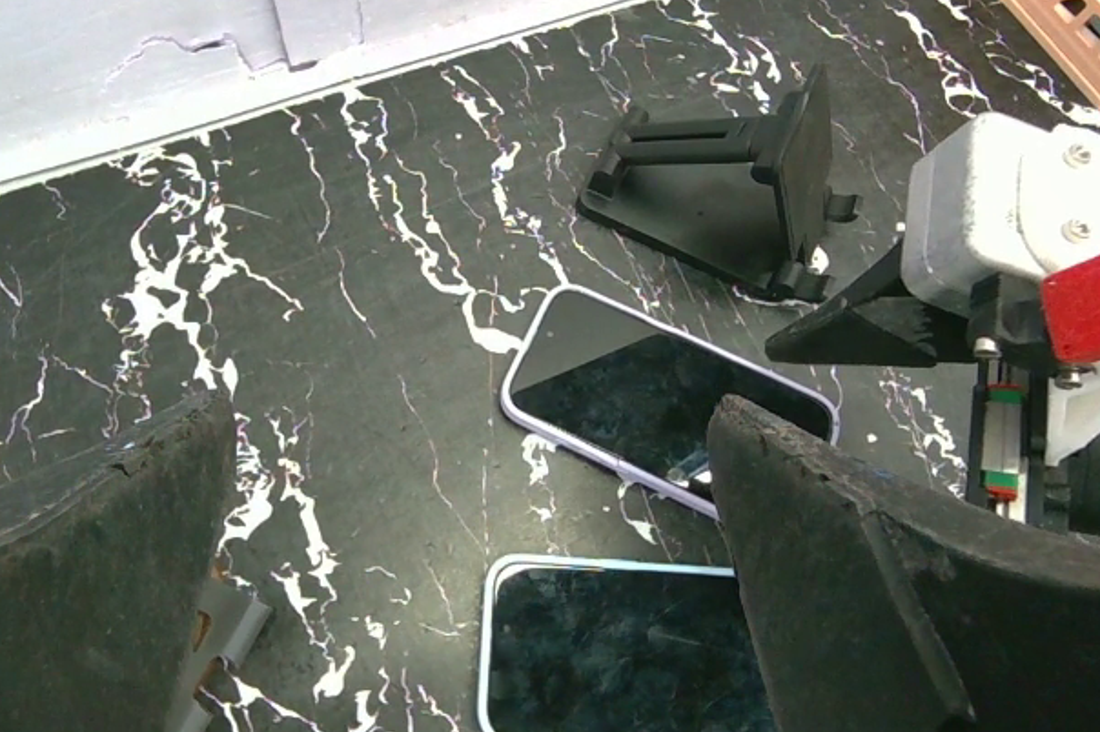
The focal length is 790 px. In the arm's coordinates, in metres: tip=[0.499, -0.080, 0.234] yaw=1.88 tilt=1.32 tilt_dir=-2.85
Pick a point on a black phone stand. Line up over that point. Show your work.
Black phone stand: at (709, 188)
Spot straight below the gripper: (443, 567)
Offset right in the picture: about 0.138 m
Offset up in the picture: about 0.196 m
Picture right, in the arm's axes = (cos(yaw), sin(yaw)) = (cos(1.88), sin(1.88)) = (-0.304, 0.953)
Picture up, in the arm's axes = (-sin(yaw), cos(yaw)) = (-0.953, -0.304)
Move = offset right * picture right + offset up * picture up = 0.138 * (-0.304, 0.953) + 0.196 * (-0.953, -0.304) = (-0.229, 0.072) m
Goal = tip + move = (0.499, -0.080) + (-0.229, 0.072) = (0.270, -0.008) m
Length of the move = sqrt((-0.229)^2 + 0.072^2) = 0.240 m
Lined up before moving (within 0.02 m)? 0.240 >= 0.02, so no
